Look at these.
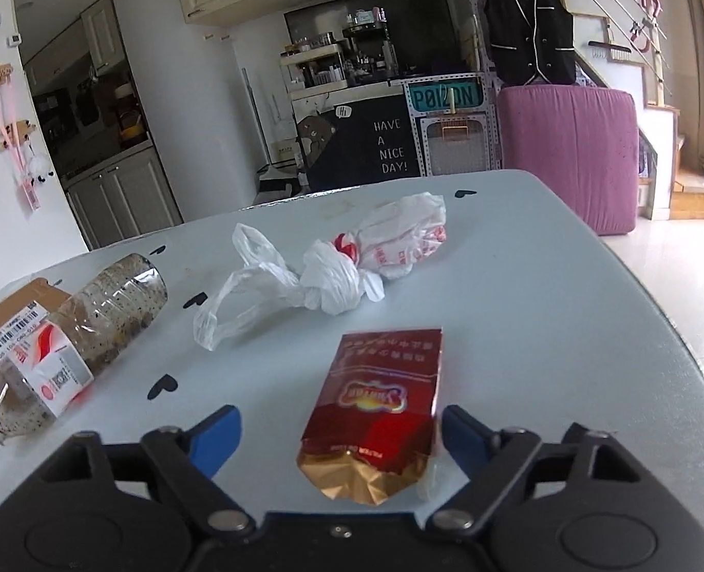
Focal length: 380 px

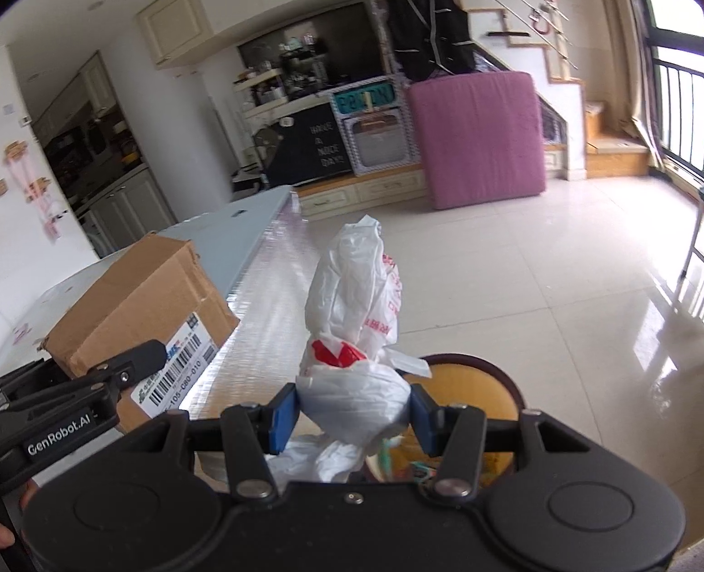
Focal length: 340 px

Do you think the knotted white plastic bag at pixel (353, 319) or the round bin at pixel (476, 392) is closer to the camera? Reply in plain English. From the camera's viewpoint, the closer of the knotted white plastic bag at pixel (353, 319) and the round bin at pixel (476, 392) is the knotted white plastic bag.
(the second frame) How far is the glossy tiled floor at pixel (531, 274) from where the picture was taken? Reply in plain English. Relative to the camera, the glossy tiled floor at pixel (531, 274) sits at a depth of 1.340 m.
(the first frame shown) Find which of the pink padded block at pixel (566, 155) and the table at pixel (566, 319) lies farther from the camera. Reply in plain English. Looking at the pink padded block at pixel (566, 155) and the table at pixel (566, 319), the one further back is the pink padded block.
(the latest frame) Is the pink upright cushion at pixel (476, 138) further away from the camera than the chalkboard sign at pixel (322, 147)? no
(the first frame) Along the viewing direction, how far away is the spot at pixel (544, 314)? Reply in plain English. The spot at pixel (544, 314) is at a depth of 0.221 m.
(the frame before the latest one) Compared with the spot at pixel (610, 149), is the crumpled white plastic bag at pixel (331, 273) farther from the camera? no
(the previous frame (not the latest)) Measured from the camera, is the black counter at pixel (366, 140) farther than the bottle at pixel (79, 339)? yes
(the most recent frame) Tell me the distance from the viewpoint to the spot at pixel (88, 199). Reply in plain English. The distance between the lens and the spot at pixel (88, 199) is 2.395 m.
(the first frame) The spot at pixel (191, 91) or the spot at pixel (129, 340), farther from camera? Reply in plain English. Looking at the spot at pixel (191, 91) and the spot at pixel (129, 340), the one further back is the spot at pixel (191, 91).
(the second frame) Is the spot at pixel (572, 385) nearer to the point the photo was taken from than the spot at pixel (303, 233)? no
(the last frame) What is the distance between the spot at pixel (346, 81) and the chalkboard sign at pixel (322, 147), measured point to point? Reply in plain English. The 3D distance between the spot at pixel (346, 81) and the chalkboard sign at pixel (322, 147) comes to 0.473 m.
